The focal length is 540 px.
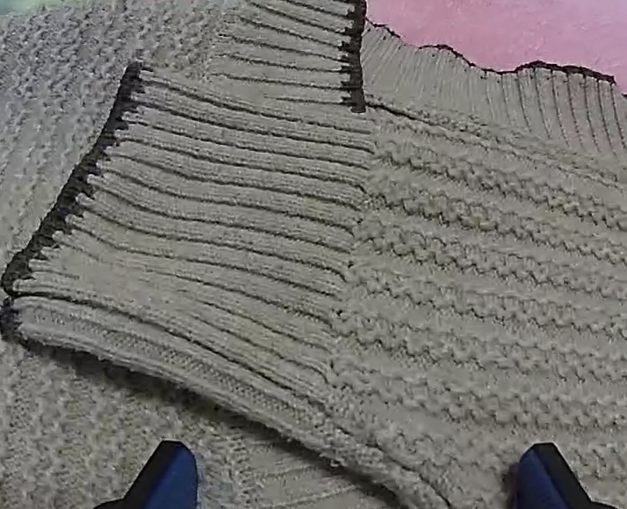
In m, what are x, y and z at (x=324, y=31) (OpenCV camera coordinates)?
(0.003, -0.075, 0.171)

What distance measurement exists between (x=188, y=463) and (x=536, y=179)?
12.1 cm

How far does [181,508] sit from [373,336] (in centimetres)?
5.6

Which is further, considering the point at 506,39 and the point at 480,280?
the point at 506,39

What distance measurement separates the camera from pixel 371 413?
0.109 m

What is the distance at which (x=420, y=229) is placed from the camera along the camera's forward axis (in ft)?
0.443

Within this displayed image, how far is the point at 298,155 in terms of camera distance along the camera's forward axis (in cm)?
14.4

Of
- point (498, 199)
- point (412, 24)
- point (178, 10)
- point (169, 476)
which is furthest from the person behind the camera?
point (412, 24)

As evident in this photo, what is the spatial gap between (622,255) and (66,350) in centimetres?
15.2

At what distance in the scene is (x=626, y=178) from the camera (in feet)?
0.530

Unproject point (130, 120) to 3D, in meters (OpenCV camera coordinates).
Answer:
(-0.052, -0.038, 0.144)

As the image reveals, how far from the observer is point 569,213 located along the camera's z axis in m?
0.146

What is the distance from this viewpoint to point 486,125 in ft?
0.533

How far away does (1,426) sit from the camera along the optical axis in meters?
0.101

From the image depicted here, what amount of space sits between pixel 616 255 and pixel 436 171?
5.9 centimetres

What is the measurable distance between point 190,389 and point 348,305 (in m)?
0.040

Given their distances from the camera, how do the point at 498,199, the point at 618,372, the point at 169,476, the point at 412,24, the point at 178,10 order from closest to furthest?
the point at 169,476 → the point at 618,372 → the point at 498,199 → the point at 178,10 → the point at 412,24

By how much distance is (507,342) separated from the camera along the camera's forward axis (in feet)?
0.402

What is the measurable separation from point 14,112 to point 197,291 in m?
0.090

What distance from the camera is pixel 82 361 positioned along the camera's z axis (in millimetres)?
114

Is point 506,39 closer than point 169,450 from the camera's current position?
No

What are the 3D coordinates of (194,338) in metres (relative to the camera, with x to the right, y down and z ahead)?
(-0.025, 0.017, 0.110)

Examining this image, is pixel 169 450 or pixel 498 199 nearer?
pixel 169 450
